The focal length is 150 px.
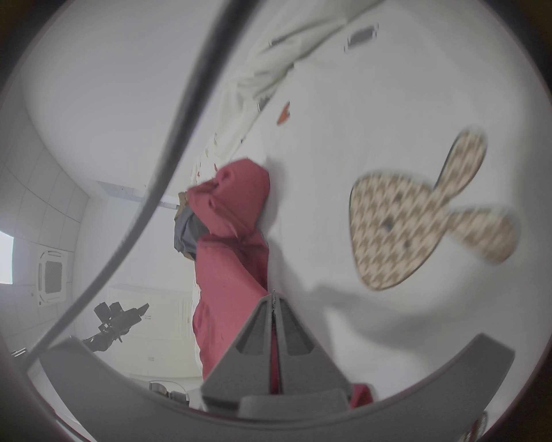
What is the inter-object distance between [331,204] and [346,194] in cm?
1.3

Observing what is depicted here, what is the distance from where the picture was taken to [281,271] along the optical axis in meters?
0.132

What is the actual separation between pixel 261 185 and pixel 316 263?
10.9 centimetres

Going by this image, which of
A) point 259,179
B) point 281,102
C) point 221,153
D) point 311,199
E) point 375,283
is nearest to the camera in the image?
point 375,283

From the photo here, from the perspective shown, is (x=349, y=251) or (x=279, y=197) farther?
(x=279, y=197)

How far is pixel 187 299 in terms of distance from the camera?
2074 millimetres

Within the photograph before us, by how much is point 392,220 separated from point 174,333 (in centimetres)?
278.3

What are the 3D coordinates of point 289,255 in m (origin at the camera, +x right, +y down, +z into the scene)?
(0.012, 0.029, 0.125)

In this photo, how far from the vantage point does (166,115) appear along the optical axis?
28.84 inches

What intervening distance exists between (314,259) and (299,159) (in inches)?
3.61

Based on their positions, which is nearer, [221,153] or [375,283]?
[375,283]

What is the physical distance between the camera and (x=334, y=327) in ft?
0.242

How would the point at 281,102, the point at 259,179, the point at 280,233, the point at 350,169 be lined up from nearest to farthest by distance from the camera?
the point at 350,169
the point at 280,233
the point at 259,179
the point at 281,102

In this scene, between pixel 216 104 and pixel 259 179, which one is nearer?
pixel 259 179

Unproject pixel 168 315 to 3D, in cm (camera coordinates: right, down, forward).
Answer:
(-163.3, 143.9, 173.6)

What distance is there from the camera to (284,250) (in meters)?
0.133

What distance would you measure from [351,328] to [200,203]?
16.4 cm

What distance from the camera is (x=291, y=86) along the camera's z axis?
0.592ft

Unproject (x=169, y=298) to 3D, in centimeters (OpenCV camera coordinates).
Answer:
(-172.2, 124.2, 193.4)

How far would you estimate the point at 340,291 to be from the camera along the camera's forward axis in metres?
0.078

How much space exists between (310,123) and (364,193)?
0.312ft

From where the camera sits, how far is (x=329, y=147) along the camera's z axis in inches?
4.02

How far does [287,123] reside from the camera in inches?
6.58
